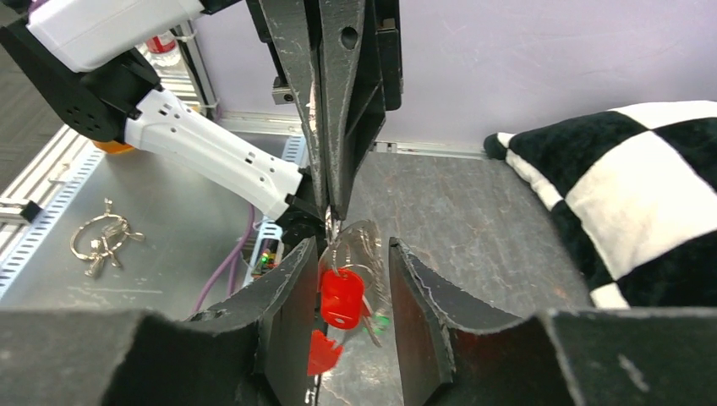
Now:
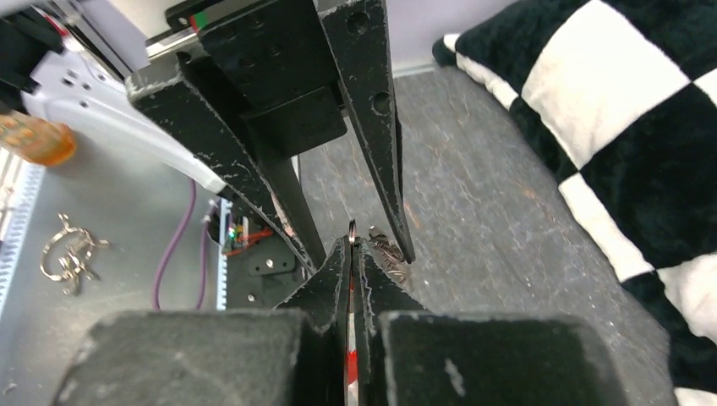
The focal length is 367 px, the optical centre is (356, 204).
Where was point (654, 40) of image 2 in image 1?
[703, 176]
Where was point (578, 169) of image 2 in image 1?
[614, 279]
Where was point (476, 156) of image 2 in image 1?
[512, 245]
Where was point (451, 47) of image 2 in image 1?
[505, 143]
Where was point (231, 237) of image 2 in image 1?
[262, 261]
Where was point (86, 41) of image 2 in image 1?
[190, 60]
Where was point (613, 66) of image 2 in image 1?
[662, 191]
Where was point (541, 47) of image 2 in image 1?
[593, 161]
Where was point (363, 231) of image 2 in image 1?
hidden
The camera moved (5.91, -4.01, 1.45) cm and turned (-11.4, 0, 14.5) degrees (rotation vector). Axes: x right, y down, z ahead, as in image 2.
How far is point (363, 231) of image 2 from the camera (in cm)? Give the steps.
In image 1: hidden, so can't triangulate
Depth ≈ 53.3 cm
